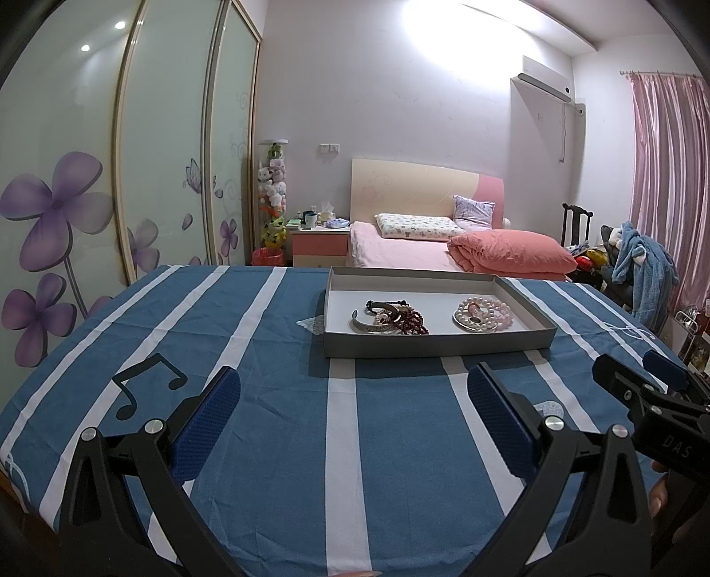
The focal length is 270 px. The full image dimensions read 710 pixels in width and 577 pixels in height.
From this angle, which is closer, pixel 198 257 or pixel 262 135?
pixel 198 257

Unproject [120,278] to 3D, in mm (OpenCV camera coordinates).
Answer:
(-800, -33, 685)

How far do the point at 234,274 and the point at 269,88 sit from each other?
86.95 inches

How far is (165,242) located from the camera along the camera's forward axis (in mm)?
1030

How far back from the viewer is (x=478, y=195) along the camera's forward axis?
7.355 feet

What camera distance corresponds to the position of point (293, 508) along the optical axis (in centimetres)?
14.0

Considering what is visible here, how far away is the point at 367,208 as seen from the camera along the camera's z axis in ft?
7.413

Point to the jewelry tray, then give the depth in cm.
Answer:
(437, 344), 29.7 cm

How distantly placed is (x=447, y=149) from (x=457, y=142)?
0.135 m

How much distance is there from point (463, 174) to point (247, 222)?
1.962m

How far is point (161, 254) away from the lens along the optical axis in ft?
3.307

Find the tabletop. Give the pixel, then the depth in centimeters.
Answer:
(266, 400), 23.5 centimeters

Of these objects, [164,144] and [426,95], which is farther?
[426,95]

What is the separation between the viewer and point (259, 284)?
47.1 cm

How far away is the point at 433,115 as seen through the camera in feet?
6.599

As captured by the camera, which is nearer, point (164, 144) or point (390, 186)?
point (164, 144)

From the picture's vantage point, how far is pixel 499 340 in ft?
0.987

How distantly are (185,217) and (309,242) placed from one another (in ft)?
3.368

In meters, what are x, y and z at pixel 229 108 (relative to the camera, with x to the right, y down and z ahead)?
(-0.858, -1.241, 1.450)
